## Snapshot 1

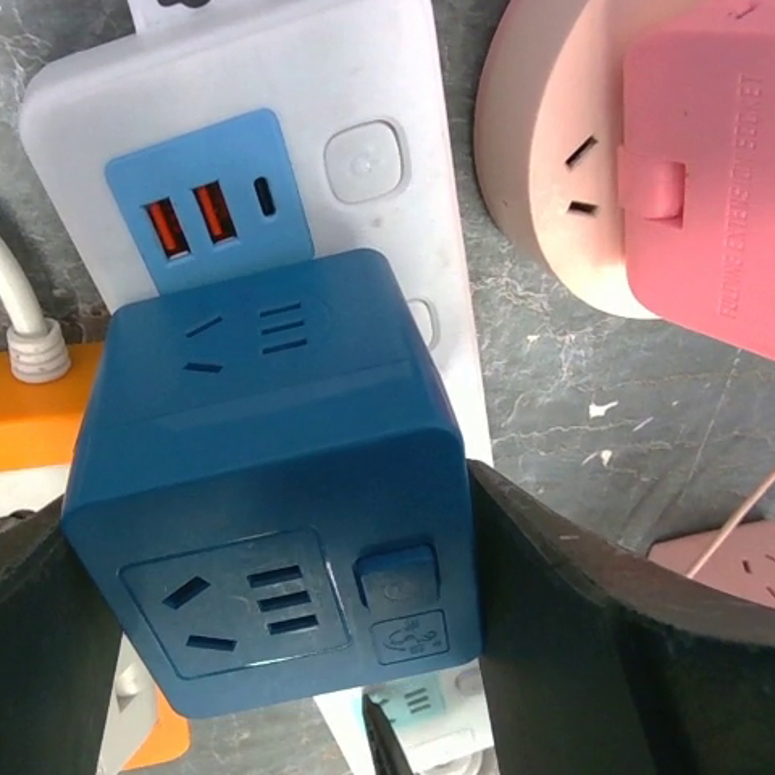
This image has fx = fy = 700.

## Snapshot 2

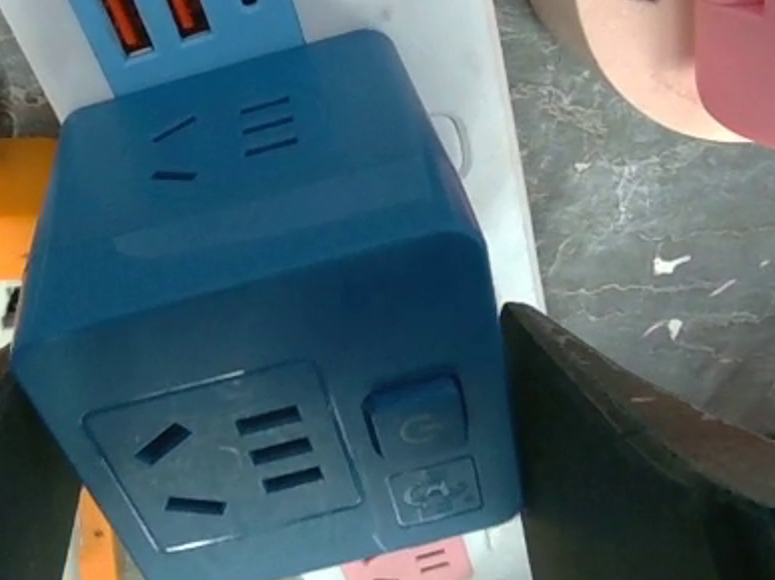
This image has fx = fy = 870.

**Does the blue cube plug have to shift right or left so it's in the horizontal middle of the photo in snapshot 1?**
right

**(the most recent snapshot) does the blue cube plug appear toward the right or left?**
left

